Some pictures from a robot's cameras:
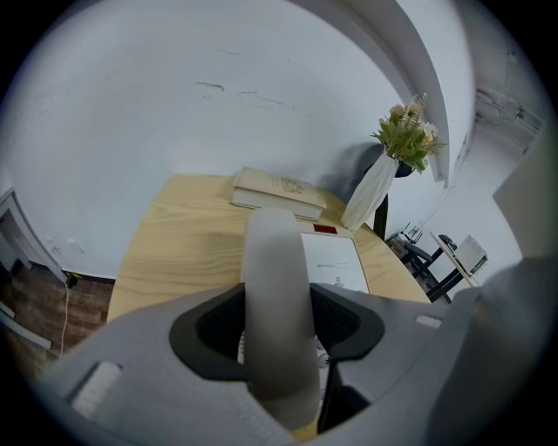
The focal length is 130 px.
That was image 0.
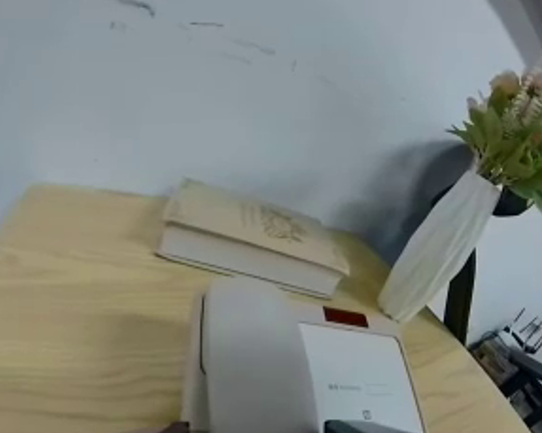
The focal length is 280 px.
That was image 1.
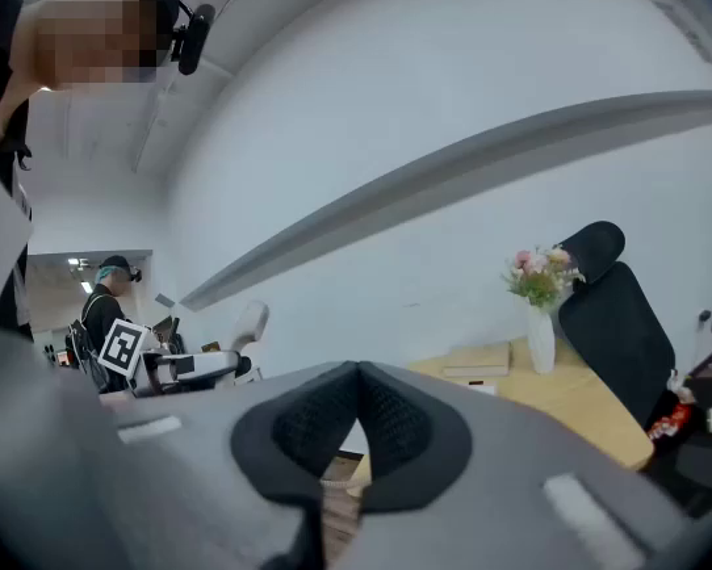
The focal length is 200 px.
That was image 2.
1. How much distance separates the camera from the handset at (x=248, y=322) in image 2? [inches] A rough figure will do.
about 10 inches
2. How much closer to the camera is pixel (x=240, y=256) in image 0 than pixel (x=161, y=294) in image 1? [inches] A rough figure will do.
2 inches
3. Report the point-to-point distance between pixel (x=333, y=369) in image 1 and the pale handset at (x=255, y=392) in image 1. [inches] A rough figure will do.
about 4 inches
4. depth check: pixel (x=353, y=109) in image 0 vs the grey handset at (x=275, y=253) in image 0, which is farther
pixel (x=353, y=109) in image 0
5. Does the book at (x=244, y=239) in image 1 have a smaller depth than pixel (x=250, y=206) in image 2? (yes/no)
yes
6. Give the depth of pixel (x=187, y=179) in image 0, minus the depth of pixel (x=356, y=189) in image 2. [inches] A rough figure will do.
-16 inches
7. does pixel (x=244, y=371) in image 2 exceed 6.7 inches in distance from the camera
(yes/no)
yes
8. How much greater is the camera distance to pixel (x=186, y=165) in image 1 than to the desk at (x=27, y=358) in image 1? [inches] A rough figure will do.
about 12 inches
